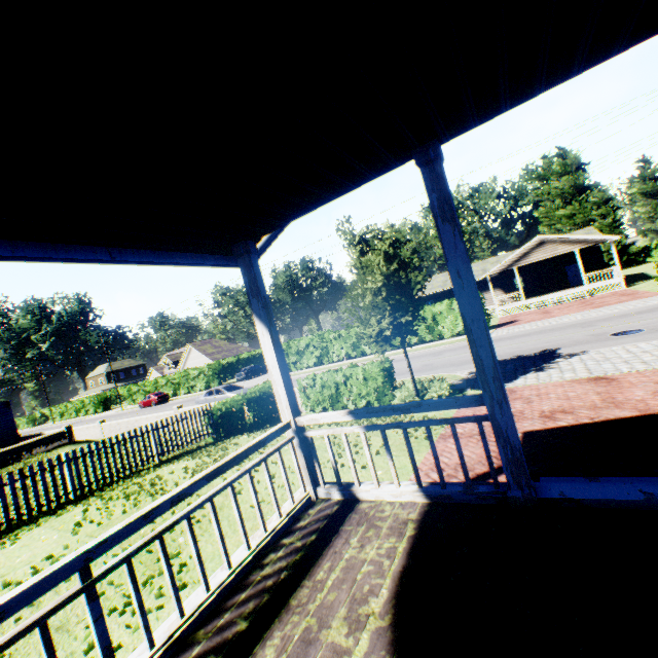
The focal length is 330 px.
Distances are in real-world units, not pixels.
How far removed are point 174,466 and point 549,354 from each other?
14.8 metres

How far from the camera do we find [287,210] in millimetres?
3680

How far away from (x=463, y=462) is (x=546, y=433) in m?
4.38

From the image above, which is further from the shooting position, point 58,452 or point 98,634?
point 58,452

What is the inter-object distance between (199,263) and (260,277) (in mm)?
791

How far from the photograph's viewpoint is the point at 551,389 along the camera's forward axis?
384 inches

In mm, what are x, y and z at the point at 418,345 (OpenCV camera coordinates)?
(7686, 1449, 28109)

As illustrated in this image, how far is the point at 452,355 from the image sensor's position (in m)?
20.0

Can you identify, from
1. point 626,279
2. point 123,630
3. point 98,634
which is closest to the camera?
point 98,634

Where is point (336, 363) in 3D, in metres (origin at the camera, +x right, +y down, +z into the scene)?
(0.76, 3.38, 32.28)

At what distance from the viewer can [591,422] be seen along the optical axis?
6.56 m

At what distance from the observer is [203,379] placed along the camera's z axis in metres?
43.8

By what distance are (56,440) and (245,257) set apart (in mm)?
26285

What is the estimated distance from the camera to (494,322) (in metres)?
30.9

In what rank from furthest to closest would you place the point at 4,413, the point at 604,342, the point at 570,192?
1. the point at 570,192
2. the point at 4,413
3. the point at 604,342

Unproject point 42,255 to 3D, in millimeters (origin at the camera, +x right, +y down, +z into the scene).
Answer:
(-2490, -639, 2861)

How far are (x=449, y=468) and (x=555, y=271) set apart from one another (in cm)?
3741

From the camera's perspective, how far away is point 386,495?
12.5 ft

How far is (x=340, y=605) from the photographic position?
2.56 metres

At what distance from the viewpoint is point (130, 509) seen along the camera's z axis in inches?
259

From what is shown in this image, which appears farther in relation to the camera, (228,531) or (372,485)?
(228,531)

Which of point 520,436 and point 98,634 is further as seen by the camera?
point 520,436

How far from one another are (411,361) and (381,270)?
12654 millimetres
